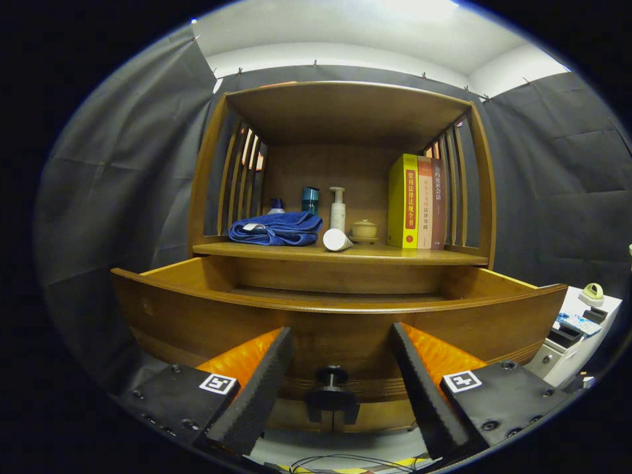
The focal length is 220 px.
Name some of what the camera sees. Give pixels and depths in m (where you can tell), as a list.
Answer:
- white tube (336, 239): 0.375 m
- worktop (378, 253)
- blue towel (276, 229): 0.455 m
- wooden cabinet (345, 118): 0.516 m
- drawer (338, 316): 0.148 m
- small pot (365, 230): 0.588 m

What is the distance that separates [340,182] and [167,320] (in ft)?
2.101

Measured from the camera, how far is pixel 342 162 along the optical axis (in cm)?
68.2

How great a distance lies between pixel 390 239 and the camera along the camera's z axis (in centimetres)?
62.5

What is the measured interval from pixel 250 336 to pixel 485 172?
1.619ft

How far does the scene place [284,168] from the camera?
2.312 ft

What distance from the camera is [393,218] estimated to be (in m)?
0.603

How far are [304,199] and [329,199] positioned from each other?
81mm

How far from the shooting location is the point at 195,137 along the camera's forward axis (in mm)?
1047

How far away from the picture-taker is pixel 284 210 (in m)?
0.707

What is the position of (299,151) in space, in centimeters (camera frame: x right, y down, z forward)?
(-6.4, -34.2, 69.8)

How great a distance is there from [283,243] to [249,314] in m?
0.310

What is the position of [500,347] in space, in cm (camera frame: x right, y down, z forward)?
(18.7, 13.3, 13.1)

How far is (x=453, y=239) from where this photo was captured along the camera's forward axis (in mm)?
461

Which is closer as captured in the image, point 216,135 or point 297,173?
point 216,135

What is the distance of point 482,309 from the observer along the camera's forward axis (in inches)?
5.34

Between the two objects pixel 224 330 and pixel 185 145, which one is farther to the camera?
pixel 185 145

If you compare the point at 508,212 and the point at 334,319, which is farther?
the point at 508,212
